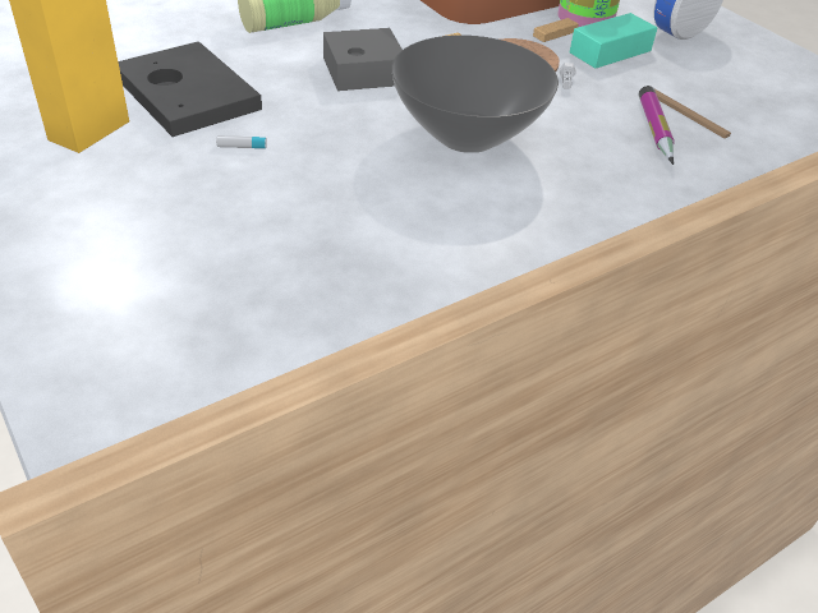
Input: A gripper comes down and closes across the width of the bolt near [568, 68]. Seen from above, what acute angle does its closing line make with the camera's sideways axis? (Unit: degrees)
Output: 6°.
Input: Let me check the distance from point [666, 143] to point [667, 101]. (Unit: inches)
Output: 4.0 inches.
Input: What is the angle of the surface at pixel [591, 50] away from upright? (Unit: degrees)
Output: 0°.
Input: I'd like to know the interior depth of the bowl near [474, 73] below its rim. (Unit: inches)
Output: 2.3 inches.
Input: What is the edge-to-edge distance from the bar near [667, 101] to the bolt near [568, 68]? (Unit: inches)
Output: 3.1 inches.
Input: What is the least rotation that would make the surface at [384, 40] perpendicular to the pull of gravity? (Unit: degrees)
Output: 0°.
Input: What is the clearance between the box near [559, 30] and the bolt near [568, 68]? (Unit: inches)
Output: 3.0 inches.
